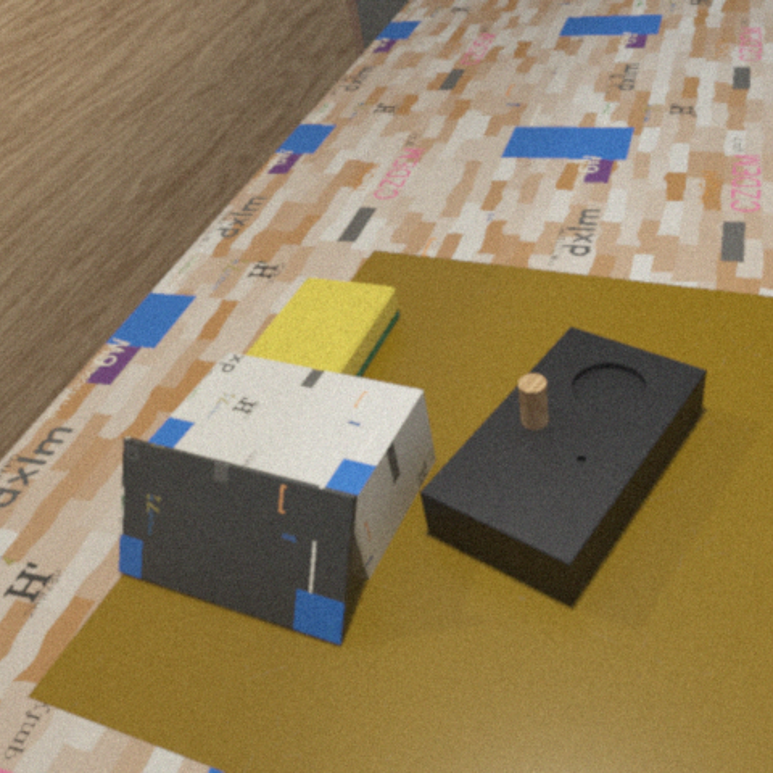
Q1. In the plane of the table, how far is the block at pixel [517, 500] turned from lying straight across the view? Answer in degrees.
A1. 51

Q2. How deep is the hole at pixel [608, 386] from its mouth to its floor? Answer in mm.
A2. 4

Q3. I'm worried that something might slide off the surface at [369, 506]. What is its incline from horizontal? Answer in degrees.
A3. 90

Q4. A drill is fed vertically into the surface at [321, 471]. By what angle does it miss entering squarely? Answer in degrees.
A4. 0

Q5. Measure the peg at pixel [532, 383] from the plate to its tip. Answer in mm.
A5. 26

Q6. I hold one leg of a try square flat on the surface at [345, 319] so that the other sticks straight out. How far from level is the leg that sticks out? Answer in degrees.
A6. 90

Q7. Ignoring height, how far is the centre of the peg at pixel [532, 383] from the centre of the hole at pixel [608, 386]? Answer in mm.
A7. 47

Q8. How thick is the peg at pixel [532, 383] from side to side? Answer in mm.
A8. 14

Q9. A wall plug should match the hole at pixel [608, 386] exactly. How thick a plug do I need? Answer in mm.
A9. 40

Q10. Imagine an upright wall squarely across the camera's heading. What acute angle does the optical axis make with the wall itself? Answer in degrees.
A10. 49

